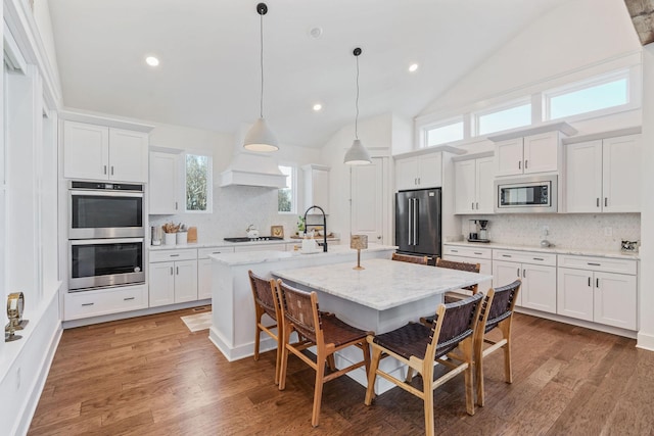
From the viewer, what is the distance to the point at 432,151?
513 cm

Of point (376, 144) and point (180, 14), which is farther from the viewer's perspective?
point (376, 144)

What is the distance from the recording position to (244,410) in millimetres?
2125

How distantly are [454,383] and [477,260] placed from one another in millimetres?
2633

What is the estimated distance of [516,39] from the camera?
479 centimetres

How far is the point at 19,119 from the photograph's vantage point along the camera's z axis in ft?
7.57

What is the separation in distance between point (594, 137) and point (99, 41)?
5827mm

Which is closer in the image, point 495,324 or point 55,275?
point 495,324

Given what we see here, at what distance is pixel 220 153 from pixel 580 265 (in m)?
5.45

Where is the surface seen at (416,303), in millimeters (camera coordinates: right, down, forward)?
(737, 708, 2580)

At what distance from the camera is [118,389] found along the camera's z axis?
7.86ft

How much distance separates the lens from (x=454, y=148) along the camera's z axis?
5.12m

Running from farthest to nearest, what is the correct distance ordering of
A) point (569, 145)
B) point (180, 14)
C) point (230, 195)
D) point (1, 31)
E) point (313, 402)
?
1. point (230, 195)
2. point (569, 145)
3. point (180, 14)
4. point (313, 402)
5. point (1, 31)

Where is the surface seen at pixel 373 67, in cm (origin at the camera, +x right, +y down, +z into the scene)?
(69, -224, 466)

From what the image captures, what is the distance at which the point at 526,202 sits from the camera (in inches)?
168

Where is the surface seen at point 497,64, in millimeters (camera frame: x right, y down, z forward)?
(2723, -2453, 5008)

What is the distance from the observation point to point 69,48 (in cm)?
343

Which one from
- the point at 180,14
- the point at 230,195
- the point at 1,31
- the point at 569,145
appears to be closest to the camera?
the point at 1,31

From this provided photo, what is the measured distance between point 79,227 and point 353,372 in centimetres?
355

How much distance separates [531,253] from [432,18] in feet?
10.9

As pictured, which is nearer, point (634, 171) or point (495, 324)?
point (495, 324)

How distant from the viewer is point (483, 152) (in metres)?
4.83

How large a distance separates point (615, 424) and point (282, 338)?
2.25 meters
